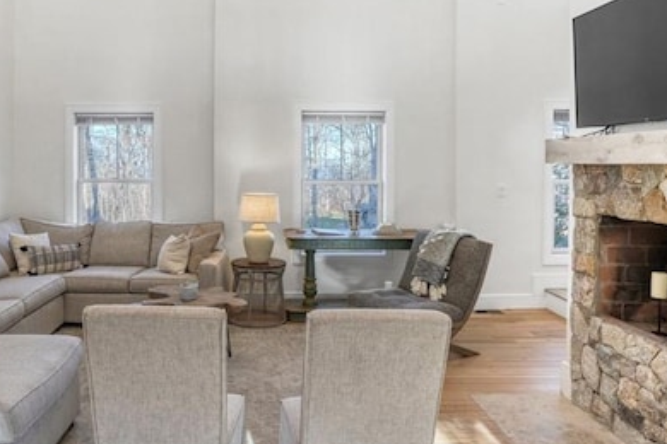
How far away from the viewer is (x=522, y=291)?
597 centimetres

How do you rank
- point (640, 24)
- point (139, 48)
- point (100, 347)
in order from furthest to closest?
point (139, 48) > point (640, 24) > point (100, 347)

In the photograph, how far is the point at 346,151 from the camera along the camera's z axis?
19.2 feet

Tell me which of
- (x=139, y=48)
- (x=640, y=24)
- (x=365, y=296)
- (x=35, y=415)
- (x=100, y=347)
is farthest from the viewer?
(x=139, y=48)

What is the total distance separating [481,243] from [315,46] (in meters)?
2.59

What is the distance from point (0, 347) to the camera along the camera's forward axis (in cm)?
264

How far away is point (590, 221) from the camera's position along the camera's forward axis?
3469 millimetres

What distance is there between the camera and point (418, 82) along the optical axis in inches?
228

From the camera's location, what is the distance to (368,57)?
224 inches

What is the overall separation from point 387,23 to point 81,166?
3445 millimetres

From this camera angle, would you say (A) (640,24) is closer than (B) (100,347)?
No

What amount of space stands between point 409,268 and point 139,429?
3318mm

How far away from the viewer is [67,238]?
17.2 feet

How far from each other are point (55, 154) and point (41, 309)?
2.09 m

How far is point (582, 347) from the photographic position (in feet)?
11.8

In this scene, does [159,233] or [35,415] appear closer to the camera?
[35,415]

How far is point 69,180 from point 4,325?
251 centimetres

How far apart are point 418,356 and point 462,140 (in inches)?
166

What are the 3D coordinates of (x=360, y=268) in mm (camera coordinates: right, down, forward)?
(240, 456, 5864)

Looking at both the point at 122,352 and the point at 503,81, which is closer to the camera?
the point at 122,352

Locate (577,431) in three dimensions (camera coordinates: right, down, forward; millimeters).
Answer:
(1250, 1084, 3315)

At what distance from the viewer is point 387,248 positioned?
533 cm

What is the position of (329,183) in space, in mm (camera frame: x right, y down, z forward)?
(-59, -396, 5843)
